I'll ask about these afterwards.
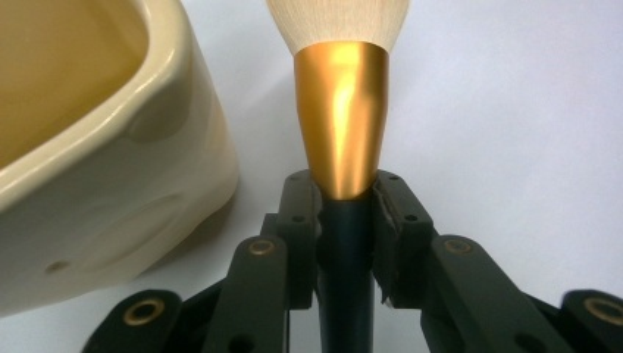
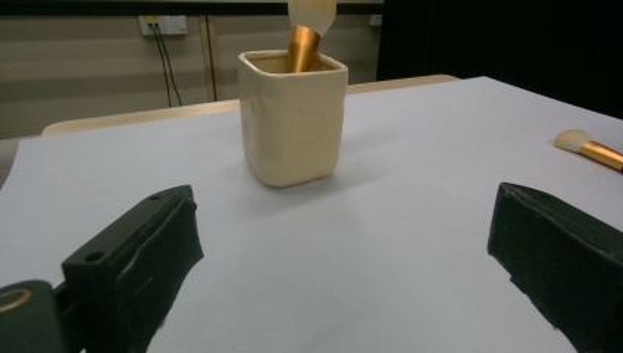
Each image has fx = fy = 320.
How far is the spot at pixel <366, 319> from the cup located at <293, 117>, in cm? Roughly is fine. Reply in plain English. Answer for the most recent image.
My estimate is 16 cm.
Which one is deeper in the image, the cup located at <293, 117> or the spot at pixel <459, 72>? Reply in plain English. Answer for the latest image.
The more distant is the spot at pixel <459, 72>.
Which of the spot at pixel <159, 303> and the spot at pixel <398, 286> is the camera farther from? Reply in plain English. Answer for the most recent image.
Farther: the spot at pixel <398, 286>
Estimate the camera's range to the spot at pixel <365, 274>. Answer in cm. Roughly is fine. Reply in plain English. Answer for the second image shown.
Its depth is about 23 cm.
